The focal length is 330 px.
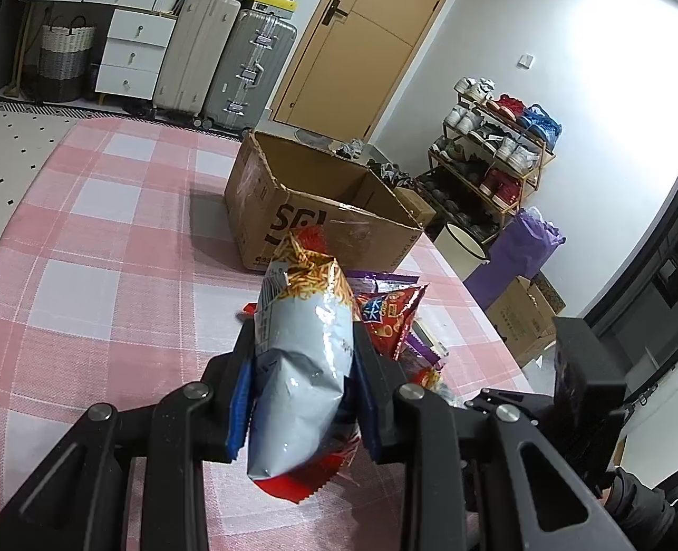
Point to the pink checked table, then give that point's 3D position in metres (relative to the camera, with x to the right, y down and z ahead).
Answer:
[102,252], at (-0.232, -0.018, 0.259)

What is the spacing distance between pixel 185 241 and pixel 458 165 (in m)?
1.830

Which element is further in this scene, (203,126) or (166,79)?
(203,126)

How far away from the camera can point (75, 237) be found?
9.77 inches

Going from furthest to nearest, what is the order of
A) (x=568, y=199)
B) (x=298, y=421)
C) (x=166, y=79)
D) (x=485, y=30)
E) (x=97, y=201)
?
(x=485, y=30)
(x=568, y=199)
(x=166, y=79)
(x=97, y=201)
(x=298, y=421)

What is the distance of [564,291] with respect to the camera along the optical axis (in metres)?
1.543

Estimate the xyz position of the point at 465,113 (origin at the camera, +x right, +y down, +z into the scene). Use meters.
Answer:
(0.804, -0.962, 1.701)

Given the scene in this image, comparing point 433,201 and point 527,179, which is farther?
point 433,201

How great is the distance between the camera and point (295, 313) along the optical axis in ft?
0.330

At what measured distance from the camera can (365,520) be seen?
0.208 meters

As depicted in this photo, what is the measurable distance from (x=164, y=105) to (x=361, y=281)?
5.832 ft

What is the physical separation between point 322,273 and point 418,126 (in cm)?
273.2

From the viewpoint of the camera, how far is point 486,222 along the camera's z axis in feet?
5.838

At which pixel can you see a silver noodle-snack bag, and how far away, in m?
(302, 368), 0.092 m

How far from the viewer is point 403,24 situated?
2.061 m

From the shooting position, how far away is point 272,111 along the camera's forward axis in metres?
2.267

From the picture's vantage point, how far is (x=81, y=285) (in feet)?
0.731

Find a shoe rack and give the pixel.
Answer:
(492,163)

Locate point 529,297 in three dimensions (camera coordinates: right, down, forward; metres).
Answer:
(0.889, 0.118, 1.328)

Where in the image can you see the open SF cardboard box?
(318, 210)

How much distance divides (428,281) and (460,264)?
922 mm
